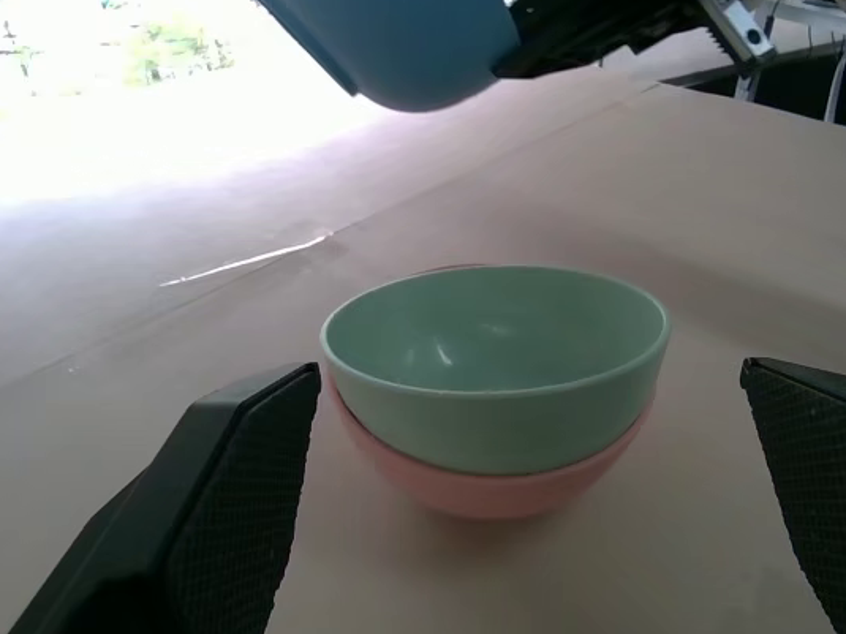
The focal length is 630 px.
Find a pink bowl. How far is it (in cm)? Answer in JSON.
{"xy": [470, 497], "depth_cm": 20.3}
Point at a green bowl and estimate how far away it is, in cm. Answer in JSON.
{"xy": [484, 370], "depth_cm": 28.3}
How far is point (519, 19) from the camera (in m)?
0.241
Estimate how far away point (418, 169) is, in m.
0.517
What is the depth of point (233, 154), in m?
0.536
